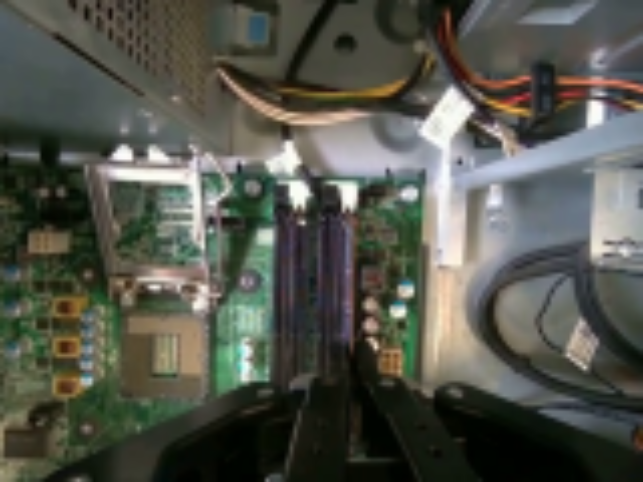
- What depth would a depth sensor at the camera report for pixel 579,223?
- around 19.4 cm
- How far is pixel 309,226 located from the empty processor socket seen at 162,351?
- around 9.3 cm
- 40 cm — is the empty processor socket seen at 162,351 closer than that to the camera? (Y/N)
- Y
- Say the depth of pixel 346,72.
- around 18.9 cm
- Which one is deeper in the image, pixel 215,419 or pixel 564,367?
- pixel 564,367
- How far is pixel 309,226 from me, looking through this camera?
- around 17.2 cm
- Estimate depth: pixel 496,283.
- around 19.2 cm
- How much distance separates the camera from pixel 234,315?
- around 18.7 cm
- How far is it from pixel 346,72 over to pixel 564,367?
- around 18.2 cm
